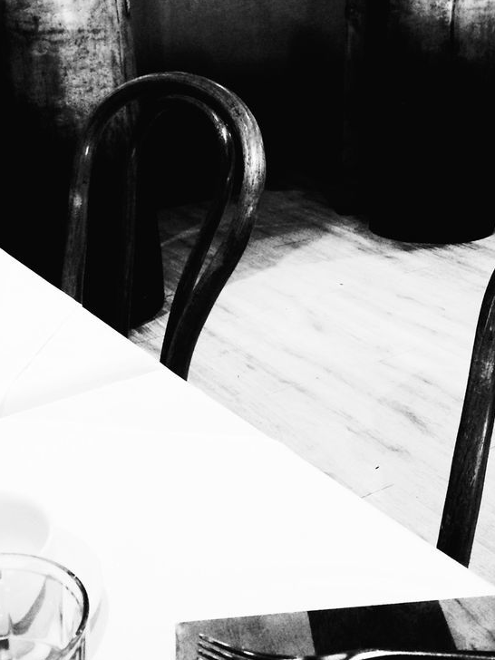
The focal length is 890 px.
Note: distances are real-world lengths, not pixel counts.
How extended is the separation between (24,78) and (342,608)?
2307 mm

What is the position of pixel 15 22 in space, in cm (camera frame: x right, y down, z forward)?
(-65, -87, 255)

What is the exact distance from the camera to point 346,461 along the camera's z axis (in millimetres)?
2154

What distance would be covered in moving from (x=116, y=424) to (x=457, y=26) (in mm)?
2872

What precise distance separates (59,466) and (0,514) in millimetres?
158

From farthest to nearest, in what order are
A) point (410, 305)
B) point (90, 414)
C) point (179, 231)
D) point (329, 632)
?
point (179, 231) > point (410, 305) > point (90, 414) > point (329, 632)

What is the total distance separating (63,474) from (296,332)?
214 centimetres

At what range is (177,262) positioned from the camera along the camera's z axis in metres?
3.49

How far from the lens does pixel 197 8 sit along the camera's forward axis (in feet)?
13.2

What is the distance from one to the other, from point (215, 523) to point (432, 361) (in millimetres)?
2042

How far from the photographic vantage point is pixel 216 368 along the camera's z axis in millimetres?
2615

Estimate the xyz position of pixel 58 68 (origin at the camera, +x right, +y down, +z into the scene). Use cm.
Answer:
(-54, -74, 257)

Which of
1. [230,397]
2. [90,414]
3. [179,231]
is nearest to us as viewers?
[90,414]

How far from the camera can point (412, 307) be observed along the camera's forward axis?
9.90 feet

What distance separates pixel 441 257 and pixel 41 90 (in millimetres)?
1656

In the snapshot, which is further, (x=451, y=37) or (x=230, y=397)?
(x=451, y=37)

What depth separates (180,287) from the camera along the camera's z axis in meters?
1.29

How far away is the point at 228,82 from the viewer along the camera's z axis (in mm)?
4227

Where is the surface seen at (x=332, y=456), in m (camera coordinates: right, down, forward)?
(0.21, 0.31, 2.18)

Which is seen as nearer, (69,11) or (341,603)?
(341,603)

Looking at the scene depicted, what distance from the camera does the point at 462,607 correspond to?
568 mm

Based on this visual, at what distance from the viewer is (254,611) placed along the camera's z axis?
591mm

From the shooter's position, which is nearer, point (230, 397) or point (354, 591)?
point (354, 591)
